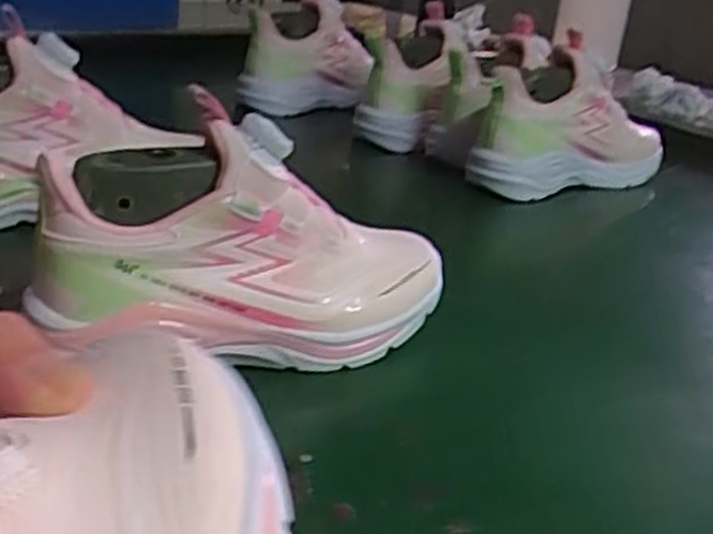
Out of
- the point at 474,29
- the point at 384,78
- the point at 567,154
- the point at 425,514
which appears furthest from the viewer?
the point at 474,29

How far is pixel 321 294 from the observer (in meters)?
0.44

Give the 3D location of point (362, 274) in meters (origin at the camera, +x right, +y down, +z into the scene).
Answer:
(0.003, 0.004, 0.458)

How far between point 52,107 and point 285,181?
0.715 feet

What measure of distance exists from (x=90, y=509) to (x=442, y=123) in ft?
2.28

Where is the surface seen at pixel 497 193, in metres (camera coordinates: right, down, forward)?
(0.123, -0.065, 0.747)

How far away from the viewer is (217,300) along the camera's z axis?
0.41 meters

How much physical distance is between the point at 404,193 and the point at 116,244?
50.3cm

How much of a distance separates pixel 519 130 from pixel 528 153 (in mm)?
22

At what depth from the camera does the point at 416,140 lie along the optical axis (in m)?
0.86

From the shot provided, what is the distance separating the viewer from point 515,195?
745 millimetres

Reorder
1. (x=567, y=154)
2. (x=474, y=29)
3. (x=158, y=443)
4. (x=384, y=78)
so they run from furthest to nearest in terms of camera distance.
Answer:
(x=474, y=29), (x=384, y=78), (x=567, y=154), (x=158, y=443)

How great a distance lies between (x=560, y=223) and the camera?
796 mm

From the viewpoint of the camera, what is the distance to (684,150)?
2.956 feet

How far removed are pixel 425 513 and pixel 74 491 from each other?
21.6 centimetres

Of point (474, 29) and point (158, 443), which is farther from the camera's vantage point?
point (474, 29)

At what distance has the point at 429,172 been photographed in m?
0.84

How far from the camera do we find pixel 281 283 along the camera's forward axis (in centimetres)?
43.1

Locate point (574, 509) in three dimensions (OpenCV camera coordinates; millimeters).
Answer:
(94, 105, 372)

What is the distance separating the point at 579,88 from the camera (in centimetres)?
75.4

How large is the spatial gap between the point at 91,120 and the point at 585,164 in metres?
0.43

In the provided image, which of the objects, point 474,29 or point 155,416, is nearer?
point 155,416

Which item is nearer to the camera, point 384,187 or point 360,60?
point 384,187
